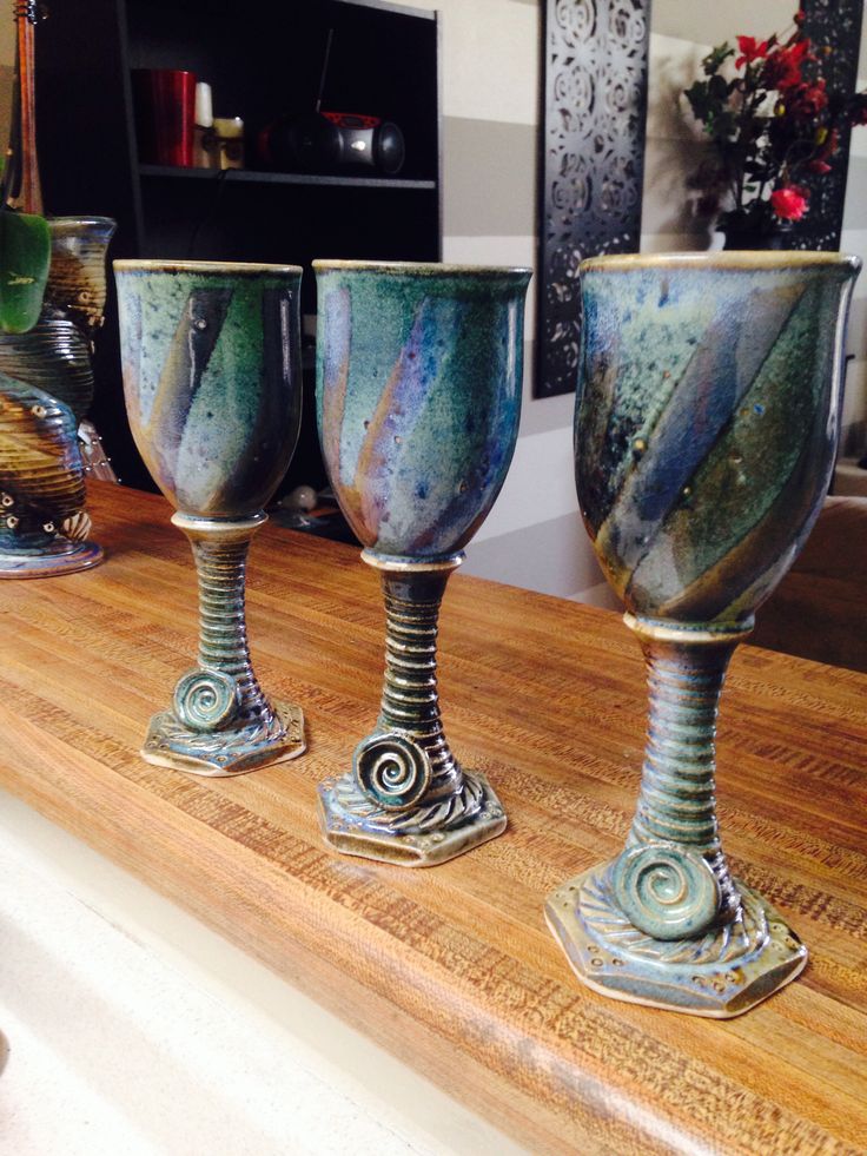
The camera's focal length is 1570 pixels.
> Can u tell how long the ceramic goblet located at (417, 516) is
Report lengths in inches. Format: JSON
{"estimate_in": 7.0}
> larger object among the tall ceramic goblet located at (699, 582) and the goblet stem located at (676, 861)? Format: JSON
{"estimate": "tall ceramic goblet"}
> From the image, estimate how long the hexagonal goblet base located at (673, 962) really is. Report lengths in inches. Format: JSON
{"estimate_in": 2.8}
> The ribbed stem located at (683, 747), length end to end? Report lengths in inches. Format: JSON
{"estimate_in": 3.1}
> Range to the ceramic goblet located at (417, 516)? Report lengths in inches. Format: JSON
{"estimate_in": 18.5}
